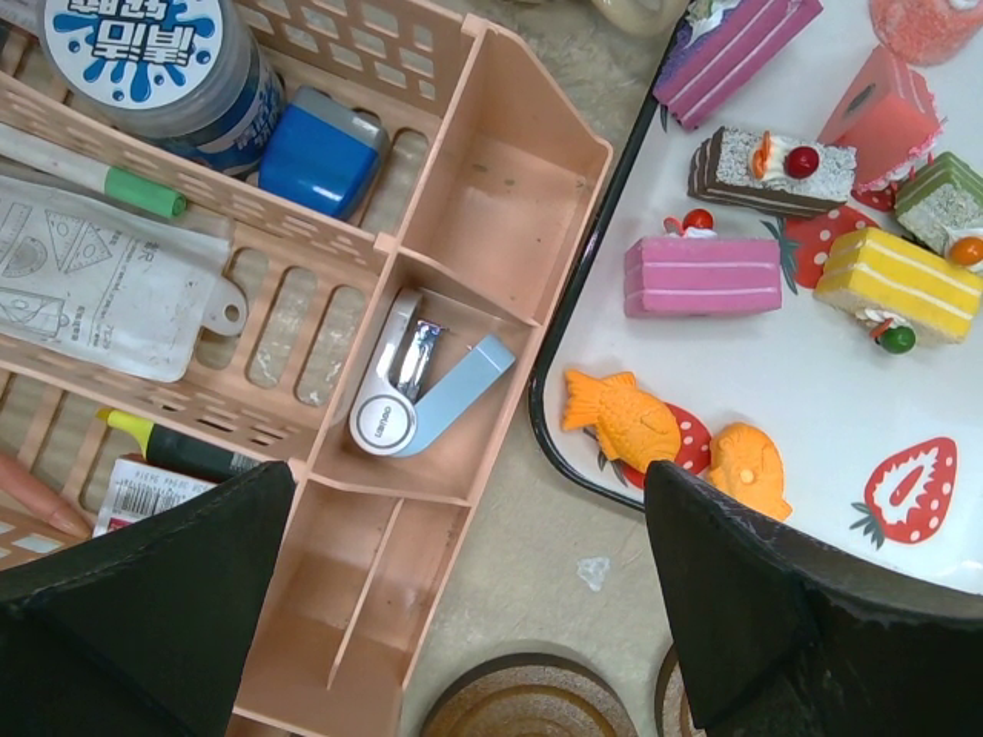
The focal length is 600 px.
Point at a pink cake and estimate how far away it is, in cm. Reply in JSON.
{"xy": [678, 275], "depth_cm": 26.5}
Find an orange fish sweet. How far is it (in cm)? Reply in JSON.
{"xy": [636, 426], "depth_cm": 27.3}
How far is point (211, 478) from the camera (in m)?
0.262
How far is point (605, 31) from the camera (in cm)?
29.4
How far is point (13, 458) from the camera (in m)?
0.263
